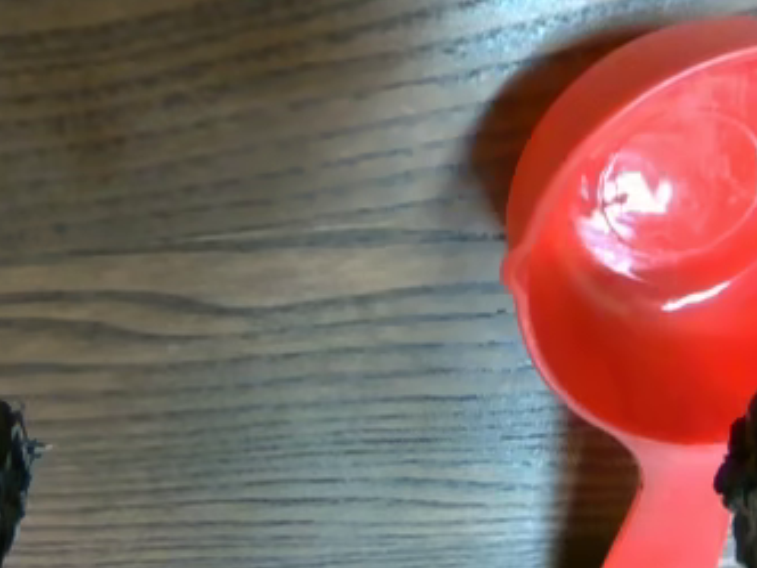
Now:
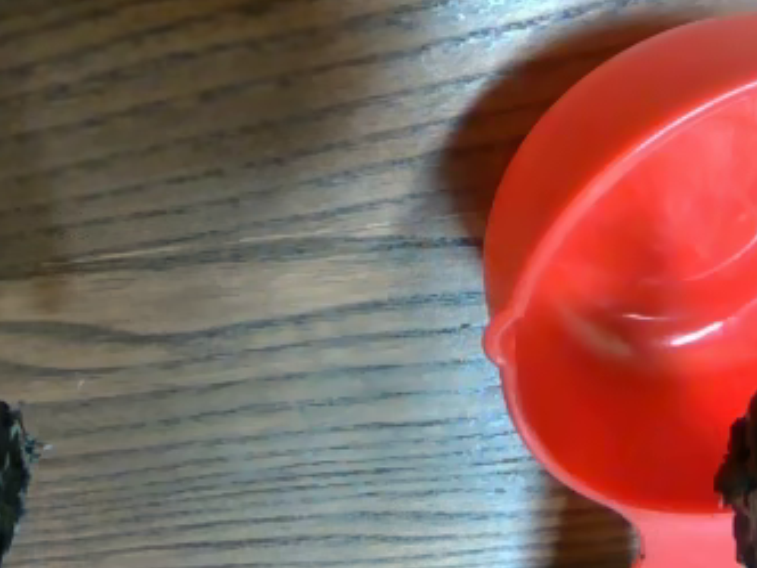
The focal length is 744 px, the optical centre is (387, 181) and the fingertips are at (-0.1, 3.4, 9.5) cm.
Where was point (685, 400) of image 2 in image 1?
[684, 356]
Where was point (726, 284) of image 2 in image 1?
[720, 257]
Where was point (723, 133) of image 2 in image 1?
[708, 120]
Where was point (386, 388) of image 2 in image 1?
[431, 365]
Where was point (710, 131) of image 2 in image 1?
[703, 123]
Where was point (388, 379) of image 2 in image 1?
[433, 356]
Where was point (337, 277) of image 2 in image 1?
[394, 264]
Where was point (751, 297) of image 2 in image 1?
[741, 268]
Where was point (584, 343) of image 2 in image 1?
[590, 295]
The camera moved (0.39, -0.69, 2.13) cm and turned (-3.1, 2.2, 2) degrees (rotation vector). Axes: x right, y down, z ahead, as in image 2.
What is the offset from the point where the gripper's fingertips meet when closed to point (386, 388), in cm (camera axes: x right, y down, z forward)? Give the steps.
In image 1: (431, 365)
Lens distortion: small
Corrected for the turn = (431, 365) rotated by (3.1, -2.2, -2) degrees = (408, 321)
Parallax in y = 321 - 388 = -67 px
Pixels from centre = 321 - 181 = 140 px
Depth = (focal length * move down - pixels from centre * move ahead) / parallax = (744 * (-0.69) - 140 * 2.13) / (-67) = (-513.36 - 298.2) / (-67) = -811.56 / (-67) = 12.1 cm
Right of the camera = (x - centre x) * depth / focal length = (386 - 387) * 12.1 / 744 = 0.0 cm
Down from the camera = (y - centre y) * depth / focal length = (388 - 181) * 12.1 / 744 = 3.4 cm
From the fingertips = (right, down, depth) - fingertips = (0.0, 3.4, 12.1) - (-0.1, 3.4, 9.5) = (0.1, 0.0, 2.6) cm
Between the fingers? no
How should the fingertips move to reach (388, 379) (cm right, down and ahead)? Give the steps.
In image 1: (433, 356)
Lens distortion: small
Corrected for the turn = (433, 356) rotated by (3.1, -2.2, -2) degrees = (409, 313)
Parallax in y = 313 - 379 = -66 px
Pixels from centre = 313 - 181 = 132 px
Depth = (focal length * move down - pixels from centre * move ahead) / parallax = (744 * (-0.69) - 132 * 2.13) / (-66) = (-513.36 - 281.16) / (-66) = -794.52 / (-66) = 12.0 cm
Right of the camera = (x - centre x) * depth / focal length = (388 - 387) * 12.0 / 744 = 0.0 cm
Down from the camera = (y - centre y) * depth / focal length = (379 - 181) * 12.0 / 744 = 3.2 cm
From the fingertips = (right, down, depth) - fingertips = (0.0, 3.2, 12.0) - (-0.1, 3.4, 9.5) = (0.1, -0.2, 2.5) cm
Between the fingers? no
